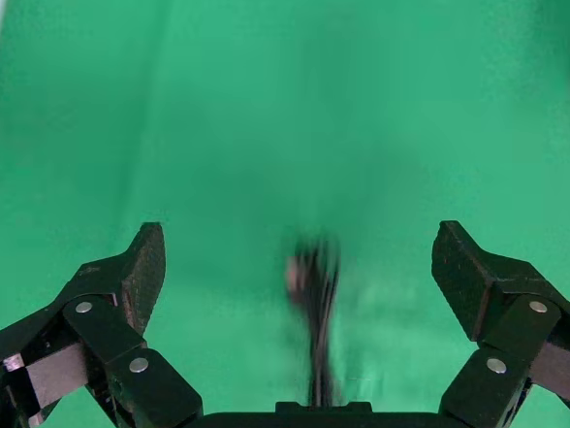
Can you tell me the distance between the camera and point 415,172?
27.9cm

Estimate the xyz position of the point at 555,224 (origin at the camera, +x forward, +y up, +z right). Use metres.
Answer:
(0.290, -0.007, 0.184)

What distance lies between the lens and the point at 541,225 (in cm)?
28.9

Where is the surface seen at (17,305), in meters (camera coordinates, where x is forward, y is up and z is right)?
(0.251, -0.055, -0.162)

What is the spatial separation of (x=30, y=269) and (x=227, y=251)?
0.392 feet

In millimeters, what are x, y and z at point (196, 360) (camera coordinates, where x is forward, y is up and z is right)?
(264, -92, -56)

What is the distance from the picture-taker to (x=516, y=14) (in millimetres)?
283

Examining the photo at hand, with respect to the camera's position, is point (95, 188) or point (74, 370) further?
point (95, 188)

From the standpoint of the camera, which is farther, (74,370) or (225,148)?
(225,148)

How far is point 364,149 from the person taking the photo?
0.900ft

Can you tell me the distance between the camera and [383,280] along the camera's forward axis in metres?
0.278

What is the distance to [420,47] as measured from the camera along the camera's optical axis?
27.9 centimetres

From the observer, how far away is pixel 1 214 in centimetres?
24.9

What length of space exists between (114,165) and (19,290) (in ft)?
0.312

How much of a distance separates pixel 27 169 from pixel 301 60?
0.182 metres

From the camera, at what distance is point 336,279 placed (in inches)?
10.81

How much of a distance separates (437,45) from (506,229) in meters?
0.131

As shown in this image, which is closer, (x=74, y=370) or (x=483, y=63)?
(x=74, y=370)

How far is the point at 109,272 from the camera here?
111 mm

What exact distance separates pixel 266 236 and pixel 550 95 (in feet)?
0.700

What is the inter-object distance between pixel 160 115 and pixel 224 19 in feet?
0.238
